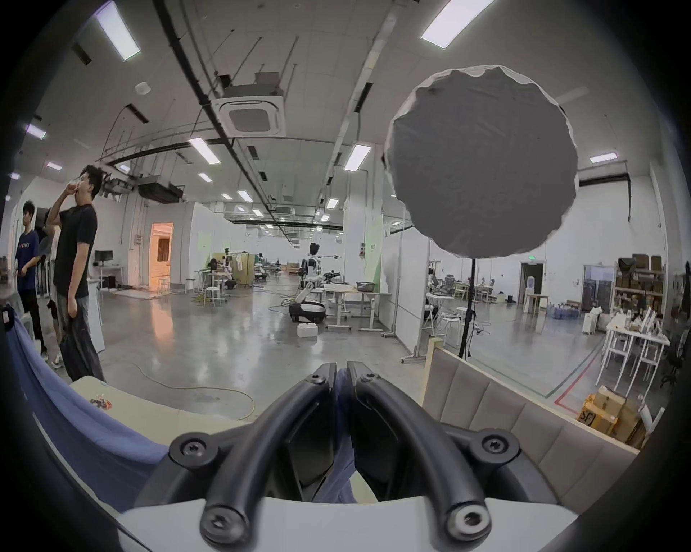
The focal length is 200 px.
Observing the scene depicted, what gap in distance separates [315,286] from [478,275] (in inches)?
310.65

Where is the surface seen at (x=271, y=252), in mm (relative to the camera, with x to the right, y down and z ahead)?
(-2523, -821, 6680)

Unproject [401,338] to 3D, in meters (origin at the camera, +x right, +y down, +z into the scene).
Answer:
(0.856, 0.958, 2.999)

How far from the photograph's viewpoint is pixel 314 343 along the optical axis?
295.8 cm

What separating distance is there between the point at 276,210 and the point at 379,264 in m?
5.39

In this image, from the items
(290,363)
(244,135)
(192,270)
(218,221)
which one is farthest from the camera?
(218,221)

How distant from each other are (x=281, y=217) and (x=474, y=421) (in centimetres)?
780.0

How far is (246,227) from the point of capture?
21.045 feet

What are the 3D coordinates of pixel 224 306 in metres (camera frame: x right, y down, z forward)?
(-2.976, 0.744, 4.427)

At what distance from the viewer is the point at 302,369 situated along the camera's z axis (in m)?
2.12

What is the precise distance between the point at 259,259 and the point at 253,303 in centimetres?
191.7

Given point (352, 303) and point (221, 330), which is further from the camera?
point (352, 303)

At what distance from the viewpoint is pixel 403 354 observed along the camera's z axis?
2621 millimetres

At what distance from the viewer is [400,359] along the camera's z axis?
8.192ft

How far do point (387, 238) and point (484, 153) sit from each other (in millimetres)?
3360

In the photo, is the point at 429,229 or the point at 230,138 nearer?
the point at 429,229

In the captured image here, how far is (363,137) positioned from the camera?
518.1 cm

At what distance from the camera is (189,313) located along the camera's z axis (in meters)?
3.48

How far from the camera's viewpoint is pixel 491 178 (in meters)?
0.58

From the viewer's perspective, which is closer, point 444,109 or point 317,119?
point 444,109

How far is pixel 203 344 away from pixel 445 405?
116.19 inches

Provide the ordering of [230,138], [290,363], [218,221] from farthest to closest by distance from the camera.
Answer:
[218,221], [230,138], [290,363]

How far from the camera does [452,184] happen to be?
66.4cm
